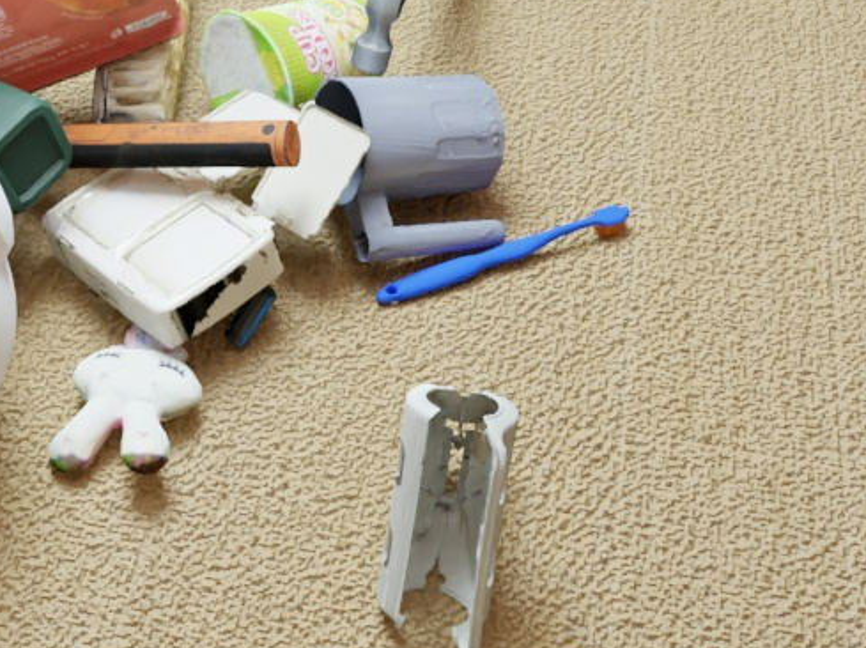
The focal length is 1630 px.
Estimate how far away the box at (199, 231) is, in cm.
101.8
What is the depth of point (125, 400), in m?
0.931
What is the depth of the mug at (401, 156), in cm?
105.4
